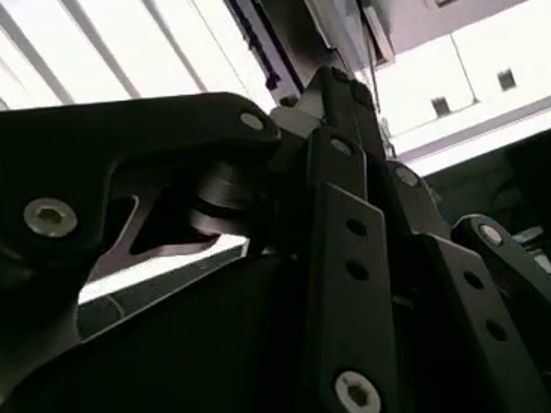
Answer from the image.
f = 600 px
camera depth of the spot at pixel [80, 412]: 6 cm
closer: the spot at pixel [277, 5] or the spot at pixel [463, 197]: The spot at pixel [277, 5]
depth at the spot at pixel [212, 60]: 34 cm
